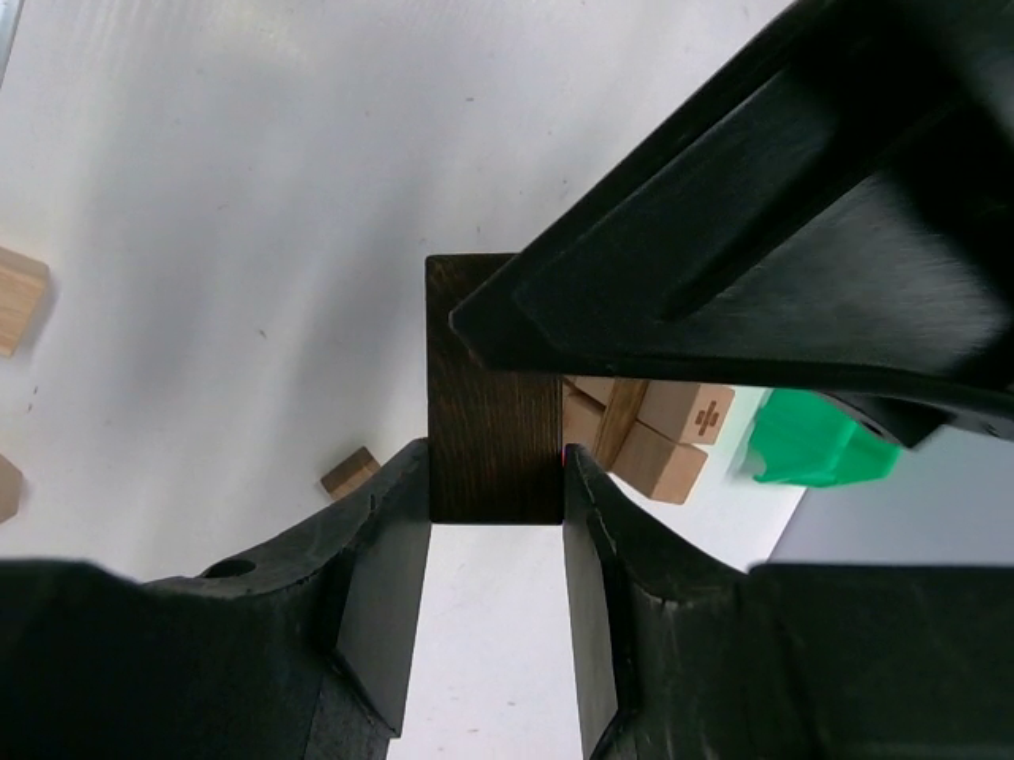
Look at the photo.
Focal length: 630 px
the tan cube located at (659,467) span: 4.0 cm.
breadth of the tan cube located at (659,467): 2.8 cm.
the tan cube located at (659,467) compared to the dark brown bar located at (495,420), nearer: The dark brown bar.
